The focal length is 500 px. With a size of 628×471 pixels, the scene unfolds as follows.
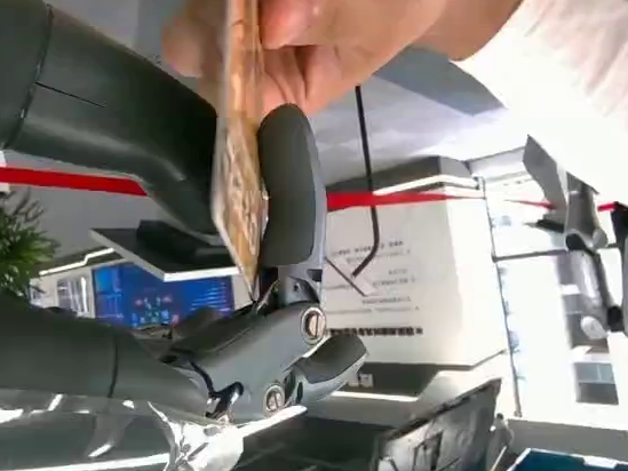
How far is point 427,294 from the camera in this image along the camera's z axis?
5.407 m

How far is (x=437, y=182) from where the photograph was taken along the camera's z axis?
553.2cm

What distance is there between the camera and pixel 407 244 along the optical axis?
5.577m

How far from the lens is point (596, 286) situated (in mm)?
1742

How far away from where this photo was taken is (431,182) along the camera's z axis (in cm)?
553.5

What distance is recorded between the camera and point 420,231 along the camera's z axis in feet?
18.041

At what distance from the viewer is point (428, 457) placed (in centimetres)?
276.8

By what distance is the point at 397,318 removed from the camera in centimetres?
559.2
